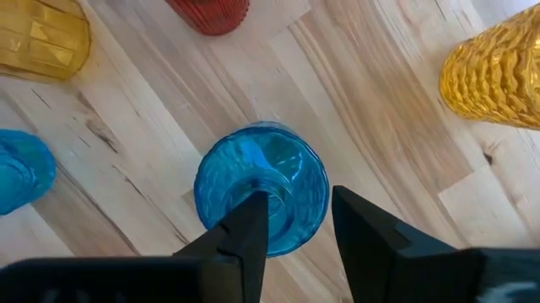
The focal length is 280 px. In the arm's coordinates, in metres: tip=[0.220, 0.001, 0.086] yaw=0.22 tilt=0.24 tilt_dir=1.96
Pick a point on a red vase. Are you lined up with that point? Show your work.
Red vase: at (214, 16)
Spot straight below the gripper: (302, 197)
Gap right in the image ≈ -0.049 m
Gap up in the image ≈ 0.089 m
Image right, in the arm's axes = (cos(yaw), sin(yaw)) = (cos(0.22), sin(0.22)) = (0.976, 0.218)
Image up, in the arm's axes = (-sin(yaw), cos(yaw)) = (-0.218, 0.976)
Move = gap right * image right + gap up * image up = -0.049 * (0.976, 0.218) + 0.089 * (-0.218, 0.976) = (-0.067, 0.076) m
Goal = tip + move = (0.220, 0.001) + (-0.067, 0.076) = (0.153, 0.077) m
Distance to move = sqrt((-0.067)^2 + 0.076^2) = 0.101 m
Lined up (within 0.02 m)? 0.101 >= 0.02, so no
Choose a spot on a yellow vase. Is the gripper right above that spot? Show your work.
Yellow vase: at (44, 24)
Spot straight below the gripper: (302, 197)
Gap right in the image ≈ -0.144 m
Gap up in the image ≈ 0.083 m
Image right, in the arm's axes = (cos(yaw), sin(yaw)) = (cos(0.22), sin(0.22)) = (0.976, 0.218)
Image up, in the arm's axes = (-sin(yaw), cos(yaw)) = (-0.218, 0.976)
Move = gap right * image right + gap up * image up = -0.144 * (0.976, 0.218) + 0.083 * (-0.218, 0.976) = (-0.159, 0.050) m
Goal = tip + move = (0.220, 0.001) + (-0.159, 0.050) = (0.061, 0.051) m
Distance to move = sqrt((-0.159)^2 + 0.050^2) = 0.167 m
Lined up (within 0.02 m)? 0.167 >= 0.02, so no
